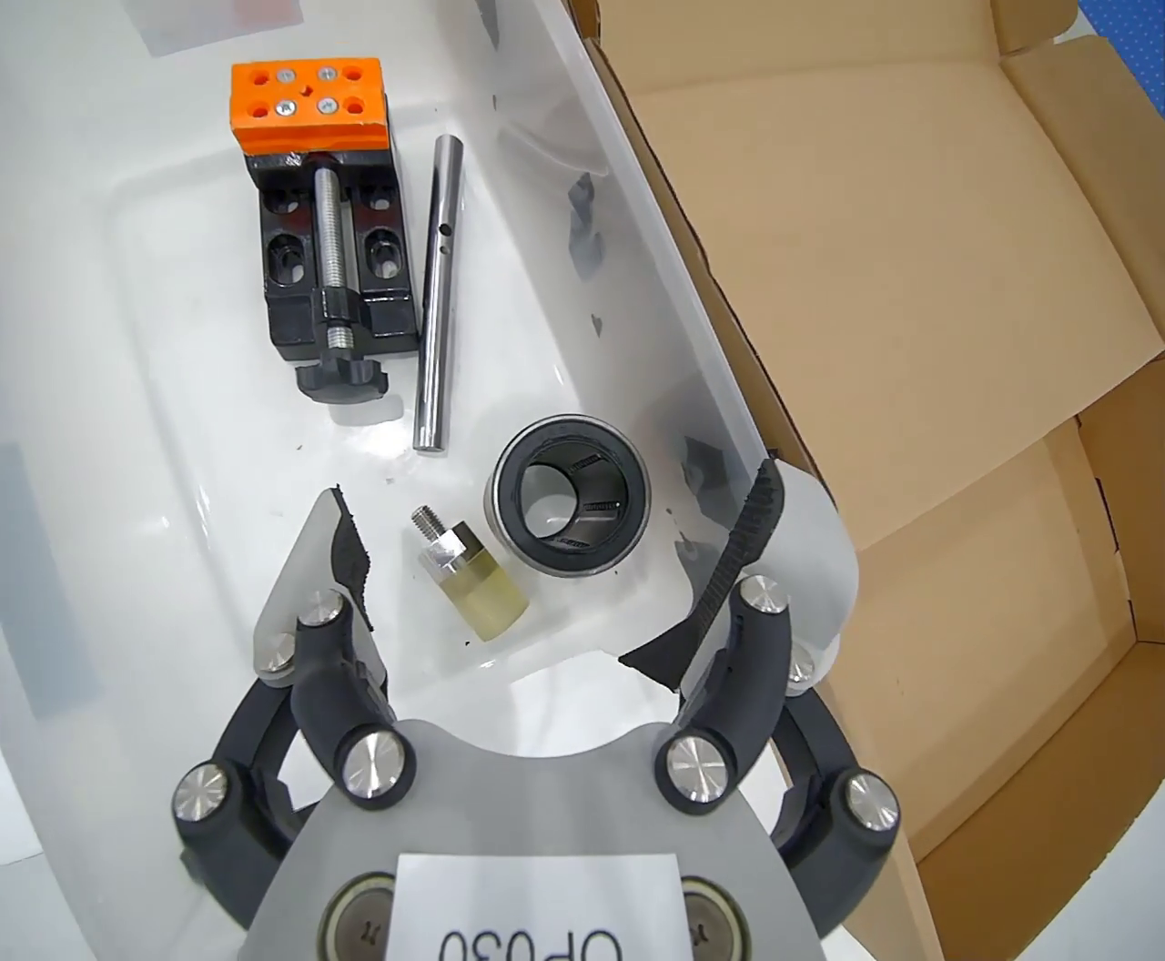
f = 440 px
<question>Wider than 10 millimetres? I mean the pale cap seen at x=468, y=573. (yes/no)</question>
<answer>yes</answer>
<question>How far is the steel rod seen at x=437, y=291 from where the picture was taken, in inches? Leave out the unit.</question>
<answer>7.7</answer>
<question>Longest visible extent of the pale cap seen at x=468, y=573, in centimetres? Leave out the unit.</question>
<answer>6.0</answer>
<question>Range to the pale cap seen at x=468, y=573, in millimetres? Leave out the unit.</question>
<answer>173</answer>
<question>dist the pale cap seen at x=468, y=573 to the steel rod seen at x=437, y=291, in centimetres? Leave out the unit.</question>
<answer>12.4</answer>
